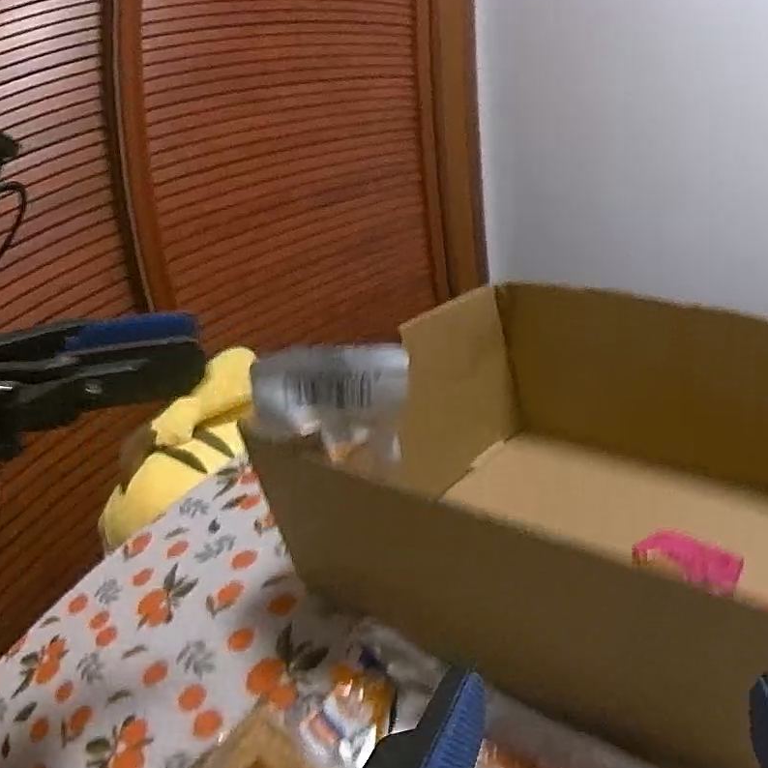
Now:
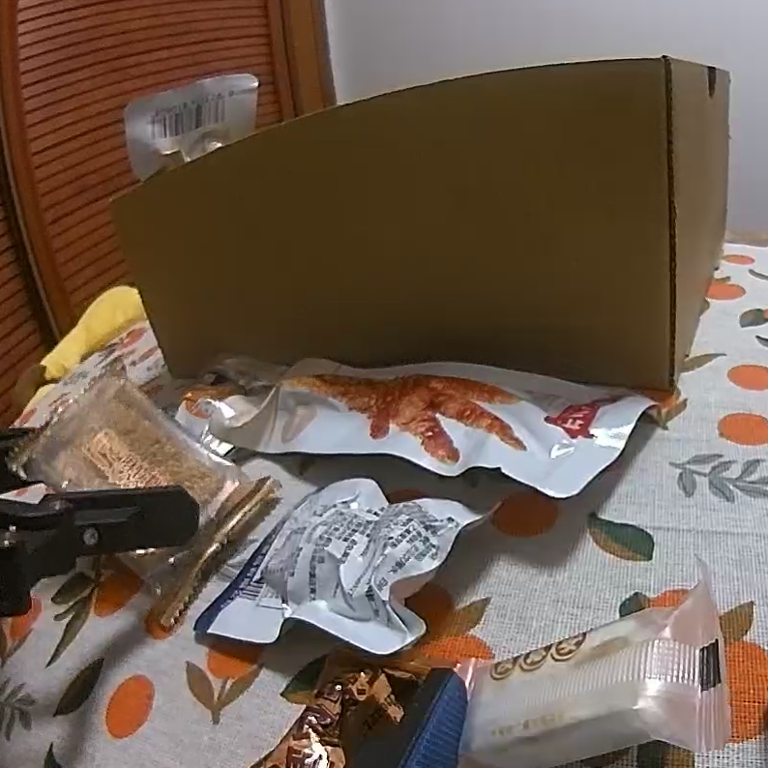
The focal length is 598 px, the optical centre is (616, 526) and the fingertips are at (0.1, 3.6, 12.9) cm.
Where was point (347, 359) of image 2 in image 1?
[503, 686]
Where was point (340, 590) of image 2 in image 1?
out of view
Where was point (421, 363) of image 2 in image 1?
[579, 736]
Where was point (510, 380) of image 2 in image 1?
out of view
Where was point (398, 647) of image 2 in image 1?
out of view
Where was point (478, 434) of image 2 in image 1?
out of view
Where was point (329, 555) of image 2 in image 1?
out of view
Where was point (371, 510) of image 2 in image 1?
out of view
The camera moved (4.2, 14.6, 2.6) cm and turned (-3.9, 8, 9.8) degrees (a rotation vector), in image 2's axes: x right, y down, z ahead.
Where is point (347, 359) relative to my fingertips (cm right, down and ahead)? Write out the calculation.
In image 1: (503, 686)
Lens distortion: too large to triangulate
Depth by eye ≈ 24.5 cm
Right of the camera ≈ -12.2 cm
Down from the camera ≈ -7.6 cm
From the fingertips = (right, down, depth) − fingertips = (-12.2, -7.6, 24.5) − (0.1, 3.6, 12.9) = (-12.3, -11.2, 11.6) cm
Between the fingers? no
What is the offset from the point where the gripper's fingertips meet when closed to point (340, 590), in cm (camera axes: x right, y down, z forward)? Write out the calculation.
In image 1: out of view, so can't triangulate
Depth by eye ≈ 13.4 cm
Right of the camera ≈ -6.7 cm
Down from the camera ≈ 1.6 cm
From the fingertips = (right, down, depth) − fingertips = (-6.7, 1.6, 13.4) − (0.1, 3.6, 12.9) = (-6.8, -2.0, 0.5) cm
Between the fingers? no
